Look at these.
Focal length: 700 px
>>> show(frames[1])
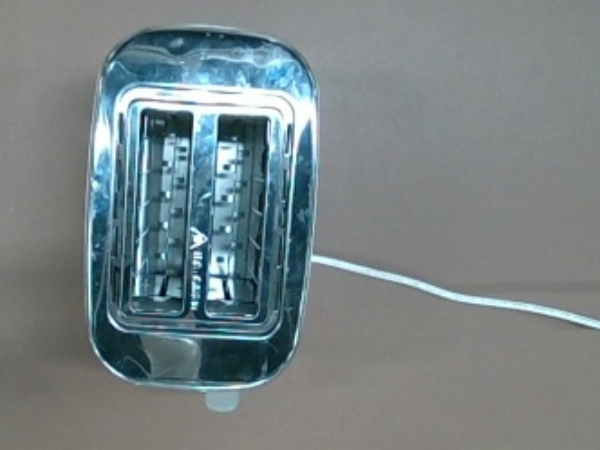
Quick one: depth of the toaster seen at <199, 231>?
47.4 centimeters
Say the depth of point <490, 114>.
67.8 centimeters
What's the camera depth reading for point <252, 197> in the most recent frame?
56.6 centimeters
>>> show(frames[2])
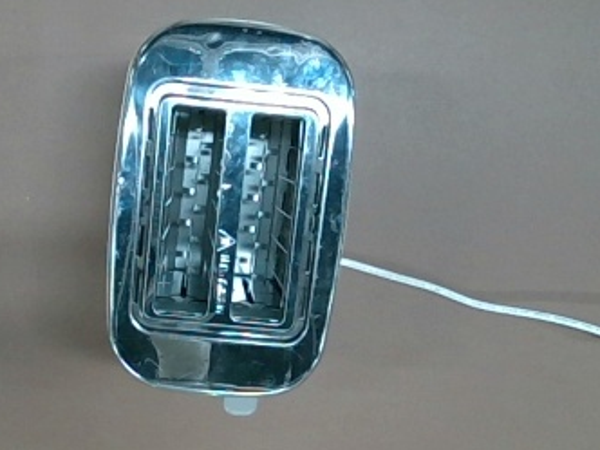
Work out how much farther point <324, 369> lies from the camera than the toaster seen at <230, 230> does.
20.9 centimeters
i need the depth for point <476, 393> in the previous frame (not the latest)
70.4 centimeters
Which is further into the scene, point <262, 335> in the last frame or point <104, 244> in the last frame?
Point <104, 244> in the last frame
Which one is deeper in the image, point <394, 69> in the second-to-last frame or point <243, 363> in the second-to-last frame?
Point <394, 69> in the second-to-last frame
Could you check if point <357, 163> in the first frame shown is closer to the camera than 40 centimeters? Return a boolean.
False
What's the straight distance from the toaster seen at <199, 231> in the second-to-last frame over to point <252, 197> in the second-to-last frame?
10.0 centimeters
